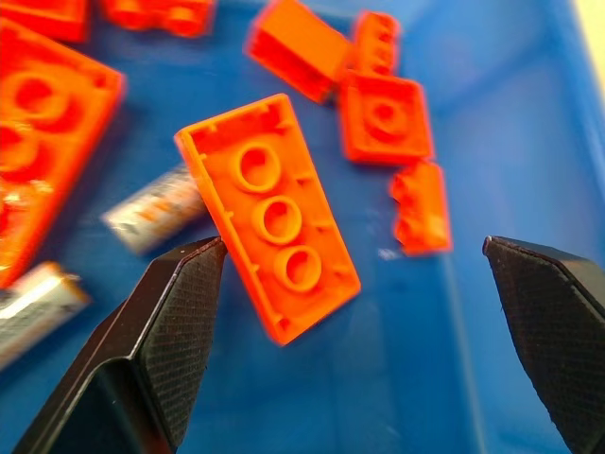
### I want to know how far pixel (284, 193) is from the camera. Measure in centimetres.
11.3 cm

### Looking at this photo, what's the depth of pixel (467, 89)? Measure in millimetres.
135 mm

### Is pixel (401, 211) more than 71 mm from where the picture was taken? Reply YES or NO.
YES

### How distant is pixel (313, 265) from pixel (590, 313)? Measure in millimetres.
65 mm

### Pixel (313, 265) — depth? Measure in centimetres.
10.9 cm

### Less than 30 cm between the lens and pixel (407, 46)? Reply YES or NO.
YES

